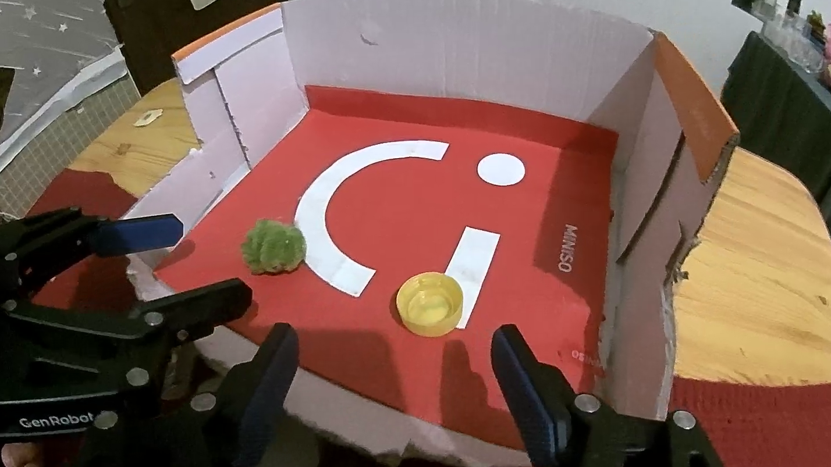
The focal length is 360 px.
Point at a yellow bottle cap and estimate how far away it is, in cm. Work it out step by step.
Location: (429, 303)
Edge pixels: (395, 305), (462, 305)
Size in pixels = 462 - 395 = 67 px
True size ≈ 3.1 cm
Distance from the camera = focal length × true size / size in pixels = 360 × 3.1 / 67 = 16.7 cm
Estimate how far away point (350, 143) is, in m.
0.271
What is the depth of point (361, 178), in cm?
24.3
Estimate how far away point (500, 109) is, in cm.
23.6
